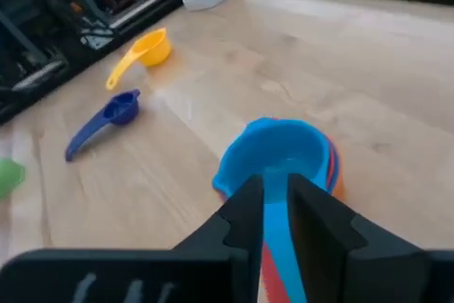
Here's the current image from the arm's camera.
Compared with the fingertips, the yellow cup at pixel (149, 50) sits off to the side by 0.16m left.
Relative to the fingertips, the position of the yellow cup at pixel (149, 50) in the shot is higher.
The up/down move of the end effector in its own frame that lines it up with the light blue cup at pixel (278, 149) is 0.03m down.
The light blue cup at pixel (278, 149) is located 0.11m from the end effector's fingertips.
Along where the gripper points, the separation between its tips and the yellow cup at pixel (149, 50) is 0.41m.
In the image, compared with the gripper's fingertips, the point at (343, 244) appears lower.
